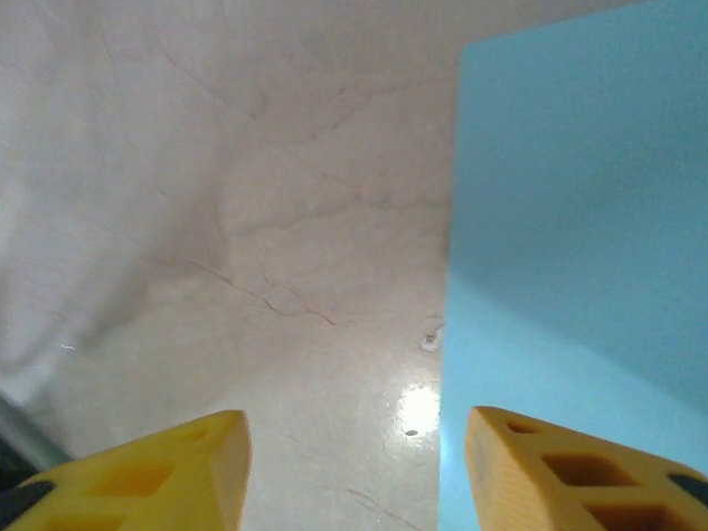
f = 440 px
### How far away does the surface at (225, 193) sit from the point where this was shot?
About 7 inches

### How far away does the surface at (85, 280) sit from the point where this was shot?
About 9 inches

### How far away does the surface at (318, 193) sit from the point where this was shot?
About 6 inches

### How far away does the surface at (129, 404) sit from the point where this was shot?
About 9 inches

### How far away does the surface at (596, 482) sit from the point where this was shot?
About 3 inches

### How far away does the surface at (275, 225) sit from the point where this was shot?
About 7 inches

